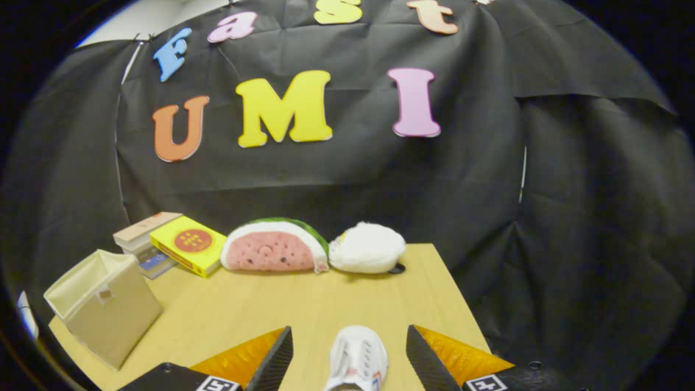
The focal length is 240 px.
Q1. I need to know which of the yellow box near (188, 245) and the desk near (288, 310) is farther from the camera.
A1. yellow box

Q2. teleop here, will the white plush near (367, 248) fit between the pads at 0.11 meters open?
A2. nope

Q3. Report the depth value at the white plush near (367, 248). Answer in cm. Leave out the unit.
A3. 56.3

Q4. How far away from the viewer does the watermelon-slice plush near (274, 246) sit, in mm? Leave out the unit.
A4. 574

